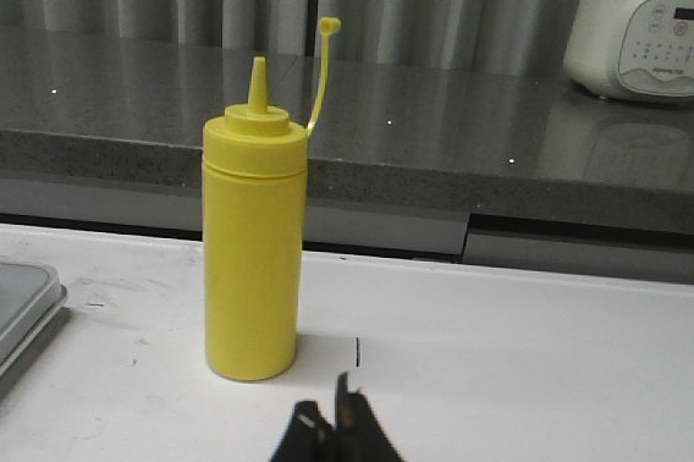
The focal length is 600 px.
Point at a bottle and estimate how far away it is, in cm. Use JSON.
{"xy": [255, 149], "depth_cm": 32.8}
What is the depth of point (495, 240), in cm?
58.7
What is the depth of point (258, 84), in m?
0.34
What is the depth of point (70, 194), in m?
0.58
